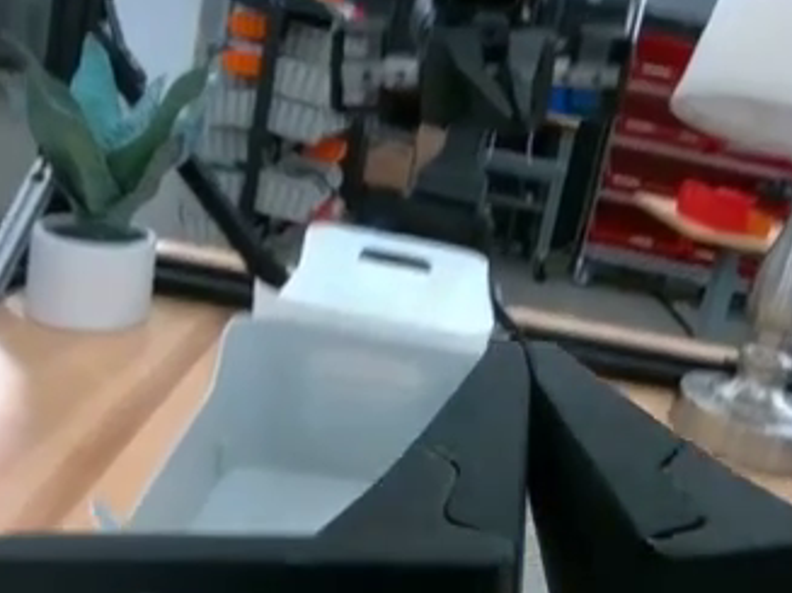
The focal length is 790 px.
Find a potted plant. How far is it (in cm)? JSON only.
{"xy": [115, 141], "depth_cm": 60.3}
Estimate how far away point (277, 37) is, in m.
2.45
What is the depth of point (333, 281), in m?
0.44
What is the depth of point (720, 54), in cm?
57.6
